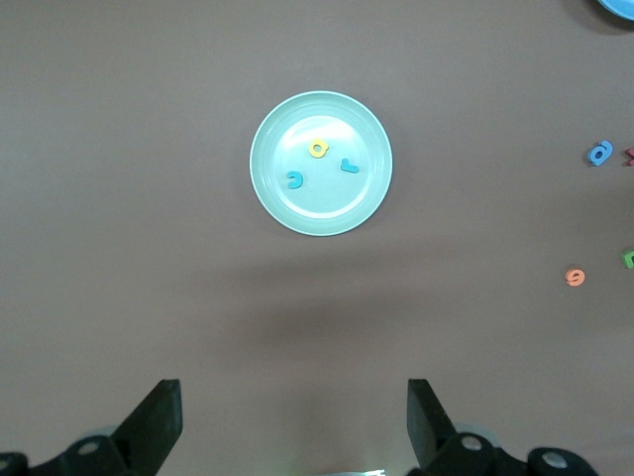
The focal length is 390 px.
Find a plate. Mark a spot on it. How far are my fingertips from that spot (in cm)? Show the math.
Where the fingertips would meet: pixel (295, 387), depth ≈ 16.4 cm
Plate: pixel (320, 149), depth ≈ 54.5 cm
Ahead = object depth − fingertip depth = 54.5 − 16.4 = 38.1 cm
Right of the fingertips ≈ 1.1 cm
Down from the fingertips ≈ -19.4 cm
Total distance = √(ahead² + right² + down²) = √(38.1² + 1.1² + (-19.4)²) = 42.8 cm
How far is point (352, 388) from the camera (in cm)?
61.9
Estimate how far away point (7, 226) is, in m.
0.572
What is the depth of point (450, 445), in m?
0.106
